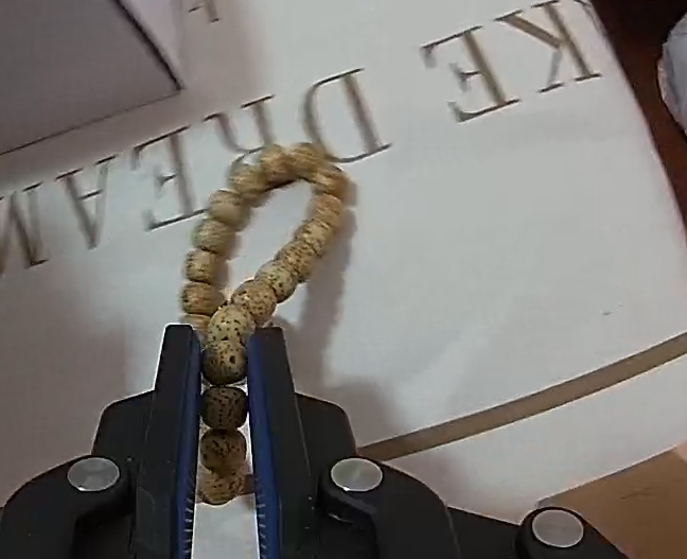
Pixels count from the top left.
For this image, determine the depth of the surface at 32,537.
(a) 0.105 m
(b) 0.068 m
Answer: b
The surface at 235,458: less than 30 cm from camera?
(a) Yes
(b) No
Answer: a
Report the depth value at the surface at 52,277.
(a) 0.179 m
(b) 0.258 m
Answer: a
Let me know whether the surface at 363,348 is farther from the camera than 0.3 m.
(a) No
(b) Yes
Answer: a
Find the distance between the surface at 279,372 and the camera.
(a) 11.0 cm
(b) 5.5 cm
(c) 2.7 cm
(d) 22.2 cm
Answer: a
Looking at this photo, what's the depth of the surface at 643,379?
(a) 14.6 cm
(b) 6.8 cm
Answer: a
